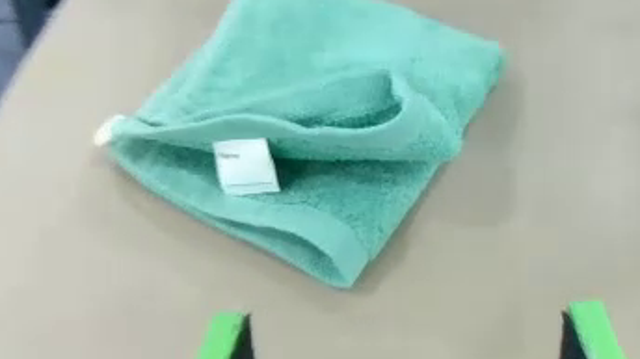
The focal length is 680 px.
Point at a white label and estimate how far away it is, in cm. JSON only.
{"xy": [246, 170], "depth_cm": 34.9}
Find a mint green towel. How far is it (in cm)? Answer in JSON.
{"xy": [361, 92], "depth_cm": 38.2}
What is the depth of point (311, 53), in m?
0.42
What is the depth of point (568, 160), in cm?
38.4
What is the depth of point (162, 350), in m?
0.30
